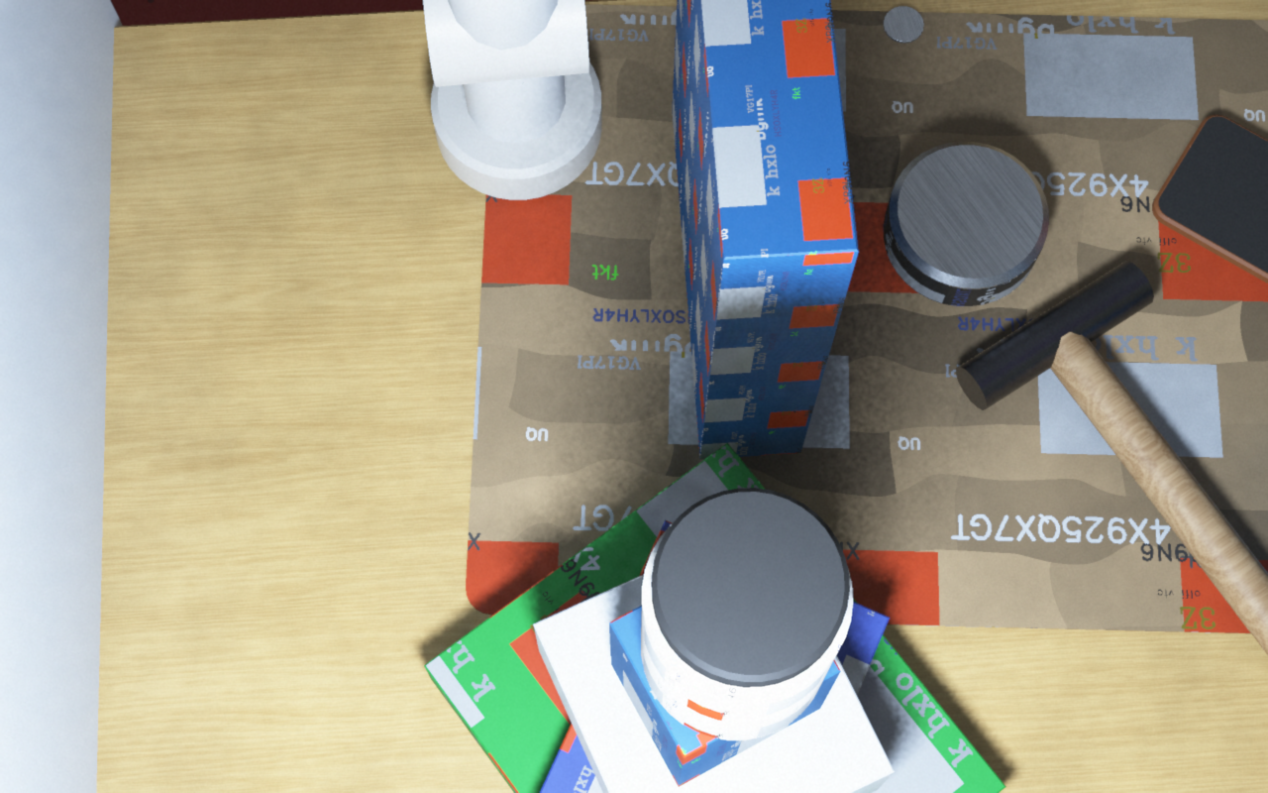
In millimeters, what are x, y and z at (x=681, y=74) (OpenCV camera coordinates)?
(24, -162, 999)

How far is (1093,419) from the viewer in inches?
40.83

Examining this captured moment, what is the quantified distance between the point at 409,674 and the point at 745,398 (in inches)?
8.87

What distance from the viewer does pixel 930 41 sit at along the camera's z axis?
3.686 ft

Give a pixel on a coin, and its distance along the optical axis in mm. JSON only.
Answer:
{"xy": [903, 24], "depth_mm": 1125}

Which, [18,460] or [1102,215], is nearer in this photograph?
[18,460]

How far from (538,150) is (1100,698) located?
40.8 cm

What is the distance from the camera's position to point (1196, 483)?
1.02 m

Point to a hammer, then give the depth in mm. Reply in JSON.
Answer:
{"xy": [1123, 425], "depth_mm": 1026}

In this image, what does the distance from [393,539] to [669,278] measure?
8.06 inches

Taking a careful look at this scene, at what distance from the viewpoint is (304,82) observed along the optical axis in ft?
3.66

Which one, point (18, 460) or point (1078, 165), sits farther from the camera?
point (1078, 165)

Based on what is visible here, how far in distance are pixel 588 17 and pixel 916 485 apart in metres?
0.33

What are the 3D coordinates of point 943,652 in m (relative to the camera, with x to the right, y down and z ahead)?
(0.158, 0.131, 1.014)

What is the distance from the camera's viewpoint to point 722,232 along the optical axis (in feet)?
2.58

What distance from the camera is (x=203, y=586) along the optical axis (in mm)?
1024

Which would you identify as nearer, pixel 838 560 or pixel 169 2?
pixel 838 560

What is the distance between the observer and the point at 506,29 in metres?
0.92

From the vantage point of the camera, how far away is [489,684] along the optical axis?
96.8cm
